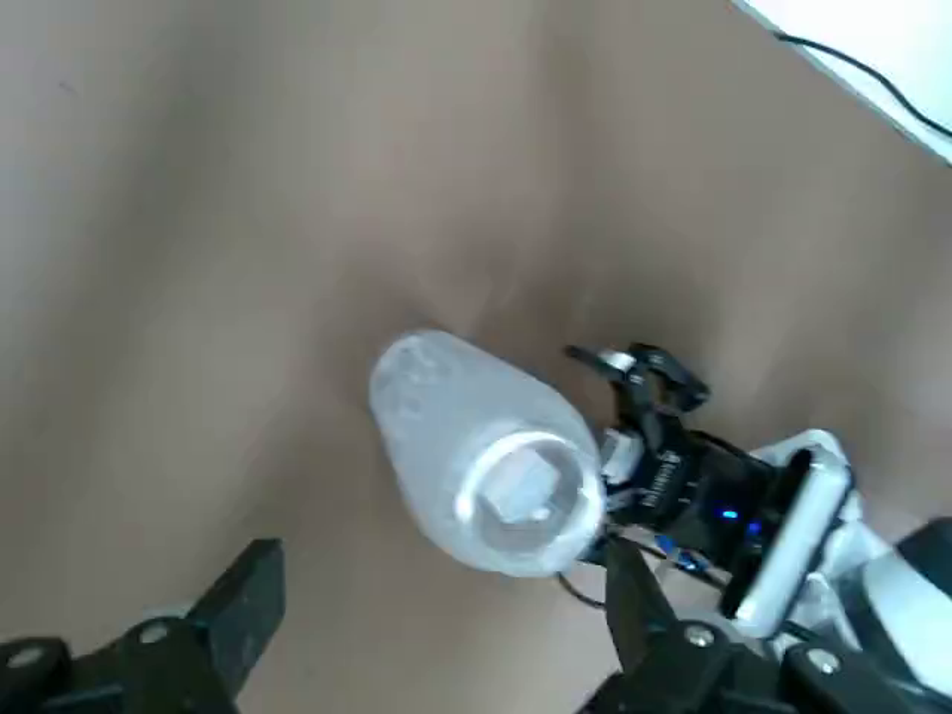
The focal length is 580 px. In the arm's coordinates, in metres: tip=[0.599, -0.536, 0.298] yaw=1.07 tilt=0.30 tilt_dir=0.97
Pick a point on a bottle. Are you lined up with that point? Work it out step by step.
Bottle: at (494, 457)
Where the gripper would land: (358, 373)
Error right in the picture ≈ 0.035 m
Error up in the picture ≈ 0.002 m
Picture right, in the arm's axes = (cos(yaw), sin(yaw)) = (cos(1.07), sin(1.07)) = (0.480, 0.877)
Picture up, in the arm's axes = (-sin(yaw), cos(yaw)) = (-0.877, 0.480)
Move = error right · picture right + error up · picture up = 0.035 · (0.480, 0.877) + 0.002 · (-0.877, 0.480) = (0.015, 0.032) m
Goal = tip + move = (0.599, -0.536) + (0.015, 0.032) = (0.614, -0.504) m
Distance to move = √(0.015² + 0.032²) = 0.035 m
Lined up (within 0.02 m)? 0.035 ≥ 0.02, so no
